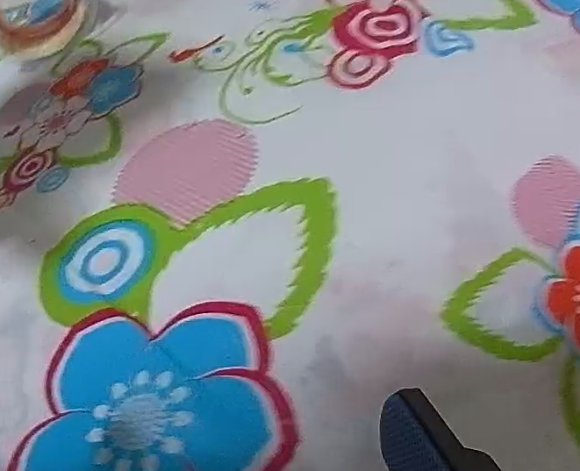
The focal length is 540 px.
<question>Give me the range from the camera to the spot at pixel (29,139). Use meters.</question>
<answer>Around 0.249 meters</answer>
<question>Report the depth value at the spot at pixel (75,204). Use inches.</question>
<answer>Around 8.3 inches</answer>
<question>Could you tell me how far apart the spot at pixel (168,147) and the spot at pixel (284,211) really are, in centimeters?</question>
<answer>Around 6.6 centimeters</answer>
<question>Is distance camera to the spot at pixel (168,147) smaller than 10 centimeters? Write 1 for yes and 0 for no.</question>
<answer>0</answer>
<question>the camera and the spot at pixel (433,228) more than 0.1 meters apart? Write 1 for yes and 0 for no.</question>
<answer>1</answer>
